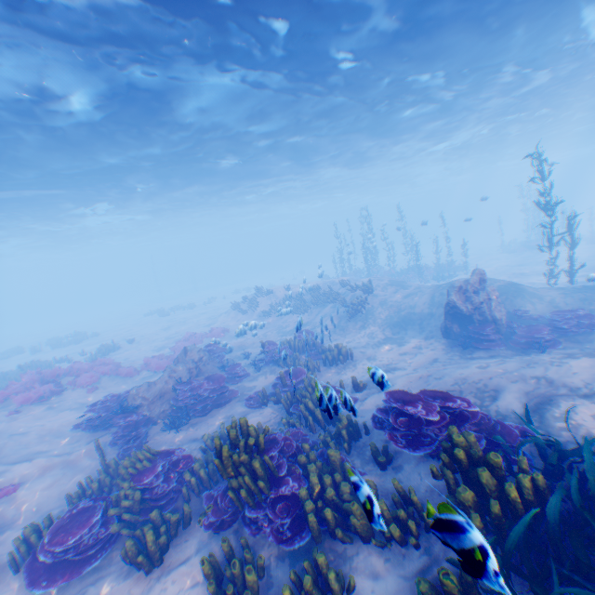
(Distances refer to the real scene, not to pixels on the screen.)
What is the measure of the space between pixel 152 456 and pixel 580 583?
7.72 meters

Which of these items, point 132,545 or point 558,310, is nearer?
point 132,545

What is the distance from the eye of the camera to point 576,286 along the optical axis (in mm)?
13289

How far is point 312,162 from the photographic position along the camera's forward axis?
28.0 meters

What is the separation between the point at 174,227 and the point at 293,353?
4730 cm

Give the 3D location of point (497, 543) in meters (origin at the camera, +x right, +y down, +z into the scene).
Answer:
(2.55, 3.13, 3.79)

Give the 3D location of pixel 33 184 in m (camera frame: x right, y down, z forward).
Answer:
(-18.05, -7.71, 20.30)

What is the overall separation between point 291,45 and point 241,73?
245 cm

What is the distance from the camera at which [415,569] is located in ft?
13.1

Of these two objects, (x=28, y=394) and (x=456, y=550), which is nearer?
(x=456, y=550)

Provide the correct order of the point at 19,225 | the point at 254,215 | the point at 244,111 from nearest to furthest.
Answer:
the point at 244,111 → the point at 19,225 → the point at 254,215

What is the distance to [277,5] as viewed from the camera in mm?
9328

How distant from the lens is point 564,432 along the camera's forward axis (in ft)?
16.5

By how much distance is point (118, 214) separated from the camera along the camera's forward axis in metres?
34.3

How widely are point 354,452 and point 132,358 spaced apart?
17.6 meters

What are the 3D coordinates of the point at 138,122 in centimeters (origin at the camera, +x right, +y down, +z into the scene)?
(-788, -871, 1479)

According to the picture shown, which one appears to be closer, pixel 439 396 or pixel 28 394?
pixel 439 396

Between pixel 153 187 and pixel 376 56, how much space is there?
2093 centimetres

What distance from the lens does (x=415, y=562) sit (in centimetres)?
405

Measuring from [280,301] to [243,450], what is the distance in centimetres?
1846

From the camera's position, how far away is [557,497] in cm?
362

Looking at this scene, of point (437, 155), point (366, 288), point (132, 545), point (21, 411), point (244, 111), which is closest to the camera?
point (132, 545)

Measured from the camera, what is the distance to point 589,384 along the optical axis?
589cm
